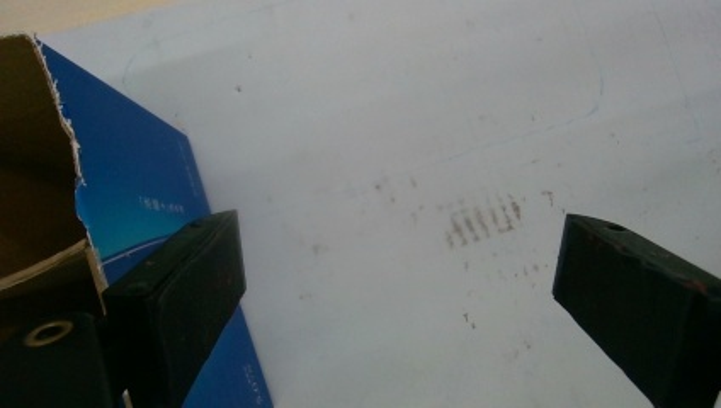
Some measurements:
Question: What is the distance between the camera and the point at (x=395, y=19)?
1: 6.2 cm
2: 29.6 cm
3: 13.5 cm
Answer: 2

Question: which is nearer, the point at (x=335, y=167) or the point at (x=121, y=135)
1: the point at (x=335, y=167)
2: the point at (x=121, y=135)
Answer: 2

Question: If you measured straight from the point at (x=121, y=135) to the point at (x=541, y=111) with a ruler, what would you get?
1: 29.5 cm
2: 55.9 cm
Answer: 1

